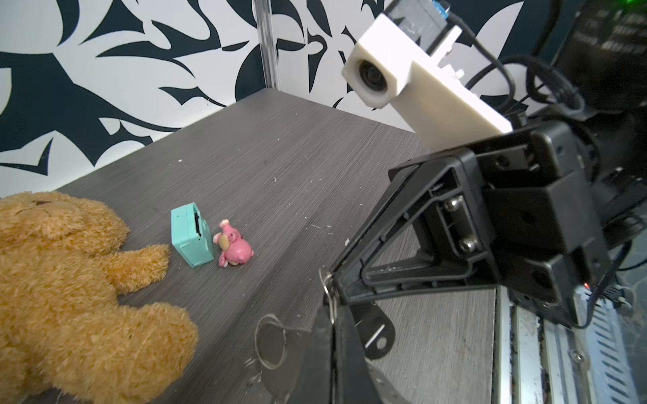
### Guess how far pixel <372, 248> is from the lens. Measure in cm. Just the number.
11.6

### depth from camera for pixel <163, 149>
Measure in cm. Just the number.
50.6

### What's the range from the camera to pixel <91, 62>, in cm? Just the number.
42.2

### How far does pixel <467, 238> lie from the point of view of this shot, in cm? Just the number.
11.7

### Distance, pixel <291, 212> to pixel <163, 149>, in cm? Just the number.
35.2

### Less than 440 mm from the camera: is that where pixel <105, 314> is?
Yep.

